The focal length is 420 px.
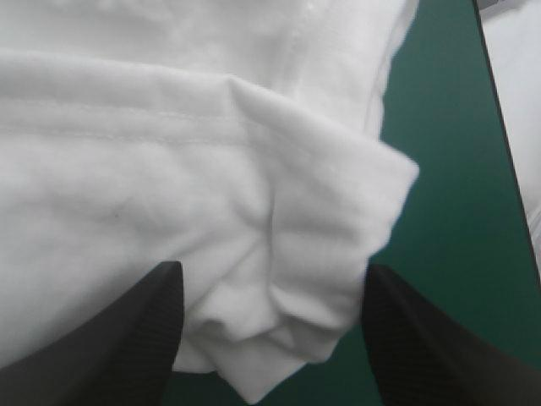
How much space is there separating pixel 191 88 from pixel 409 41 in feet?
0.35

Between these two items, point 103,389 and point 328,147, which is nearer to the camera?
point 103,389

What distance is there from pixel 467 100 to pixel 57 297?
184 millimetres

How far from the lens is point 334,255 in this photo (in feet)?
0.40

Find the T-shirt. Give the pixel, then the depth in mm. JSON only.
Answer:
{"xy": [211, 169], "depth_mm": 134}

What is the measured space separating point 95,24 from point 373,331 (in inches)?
5.06

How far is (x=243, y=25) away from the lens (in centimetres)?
15.0

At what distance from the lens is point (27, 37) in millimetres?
134

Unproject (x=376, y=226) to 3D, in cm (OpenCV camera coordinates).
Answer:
(3.1, 1.2, 12.2)

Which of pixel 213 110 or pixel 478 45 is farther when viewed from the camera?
pixel 478 45

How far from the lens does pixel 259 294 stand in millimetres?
133

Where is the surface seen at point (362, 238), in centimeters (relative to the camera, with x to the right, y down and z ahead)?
(2.7, 1.6, 12.0)

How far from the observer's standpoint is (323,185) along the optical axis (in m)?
0.12

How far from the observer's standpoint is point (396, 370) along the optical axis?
3.78 inches

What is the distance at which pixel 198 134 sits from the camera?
13.6 cm

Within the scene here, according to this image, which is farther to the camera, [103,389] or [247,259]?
[247,259]

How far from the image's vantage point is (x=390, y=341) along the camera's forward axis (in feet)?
0.33

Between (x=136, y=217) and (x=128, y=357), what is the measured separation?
5.4 cm
